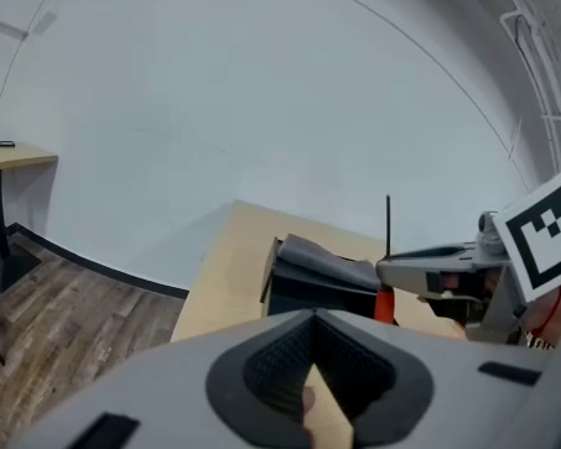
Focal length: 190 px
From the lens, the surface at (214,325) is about 10.2 inches away.
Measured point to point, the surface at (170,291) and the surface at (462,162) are 92.8 inches apart.
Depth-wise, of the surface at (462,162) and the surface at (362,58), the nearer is the surface at (362,58).
